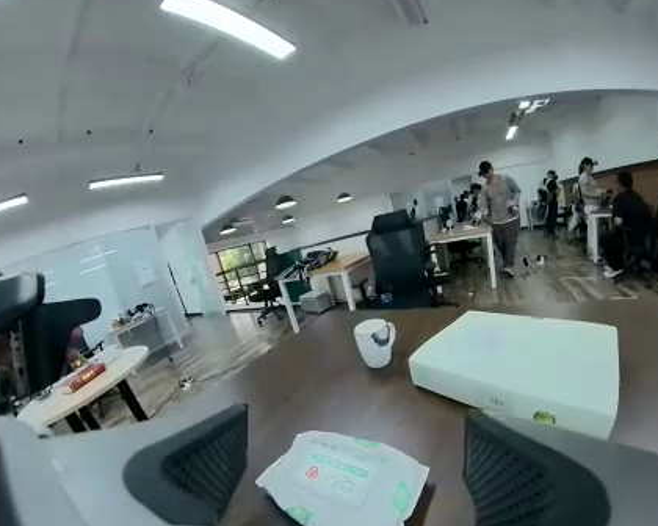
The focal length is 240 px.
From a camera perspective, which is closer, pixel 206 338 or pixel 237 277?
pixel 206 338

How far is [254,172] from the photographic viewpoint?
13.649 feet

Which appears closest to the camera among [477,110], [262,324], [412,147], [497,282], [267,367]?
[267,367]

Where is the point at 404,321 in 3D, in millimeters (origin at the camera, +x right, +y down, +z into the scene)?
(239, 183, 704)

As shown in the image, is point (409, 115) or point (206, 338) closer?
point (409, 115)

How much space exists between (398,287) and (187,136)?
15.849ft

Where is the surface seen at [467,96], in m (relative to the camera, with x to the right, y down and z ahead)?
(1.487, -1.950, 2.174)

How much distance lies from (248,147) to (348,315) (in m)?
4.22

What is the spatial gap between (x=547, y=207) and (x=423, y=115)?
396.4 centimetres

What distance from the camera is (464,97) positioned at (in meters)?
2.20

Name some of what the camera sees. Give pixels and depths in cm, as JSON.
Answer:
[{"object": "pack", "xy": [343, 486], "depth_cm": 20.4}]

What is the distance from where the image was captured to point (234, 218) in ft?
19.59

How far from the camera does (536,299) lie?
1.92m

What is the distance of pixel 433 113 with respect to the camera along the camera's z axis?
2.44m

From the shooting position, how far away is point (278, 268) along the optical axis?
158.71 inches

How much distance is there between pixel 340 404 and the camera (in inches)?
15.97

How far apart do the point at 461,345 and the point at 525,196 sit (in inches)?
230.16

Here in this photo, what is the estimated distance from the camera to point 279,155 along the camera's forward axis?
12.422ft
